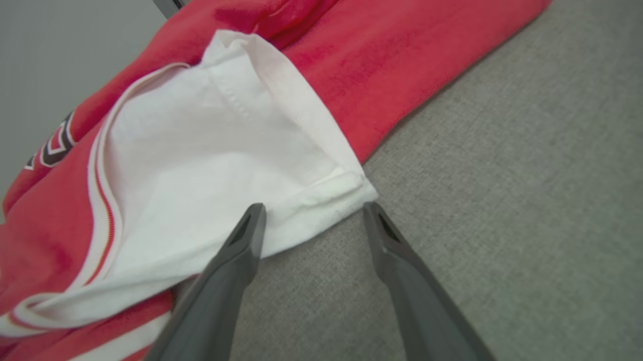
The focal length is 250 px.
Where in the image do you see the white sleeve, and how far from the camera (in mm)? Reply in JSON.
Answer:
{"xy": [211, 166], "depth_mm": 109}

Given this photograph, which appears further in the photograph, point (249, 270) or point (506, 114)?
point (506, 114)

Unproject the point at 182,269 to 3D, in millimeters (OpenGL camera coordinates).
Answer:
(-55, -38, -98)

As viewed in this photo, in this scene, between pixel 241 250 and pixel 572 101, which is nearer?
pixel 241 250

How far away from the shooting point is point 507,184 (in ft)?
0.33

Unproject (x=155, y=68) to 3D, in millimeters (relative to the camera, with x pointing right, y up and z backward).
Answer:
(-78, 51, -114)

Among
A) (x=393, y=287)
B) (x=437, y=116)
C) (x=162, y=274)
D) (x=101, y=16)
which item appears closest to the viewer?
(x=393, y=287)

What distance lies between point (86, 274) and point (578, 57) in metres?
0.25

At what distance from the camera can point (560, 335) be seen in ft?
0.26

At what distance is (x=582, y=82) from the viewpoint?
109mm

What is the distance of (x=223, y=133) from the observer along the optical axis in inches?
4.21

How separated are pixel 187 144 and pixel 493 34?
0.16 m

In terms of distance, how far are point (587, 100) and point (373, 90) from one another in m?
0.10

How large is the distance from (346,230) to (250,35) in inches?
3.75

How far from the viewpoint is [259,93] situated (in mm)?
102

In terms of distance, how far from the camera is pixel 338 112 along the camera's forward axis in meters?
0.12

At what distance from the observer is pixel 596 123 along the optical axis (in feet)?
0.33

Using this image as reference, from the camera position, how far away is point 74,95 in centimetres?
41.5
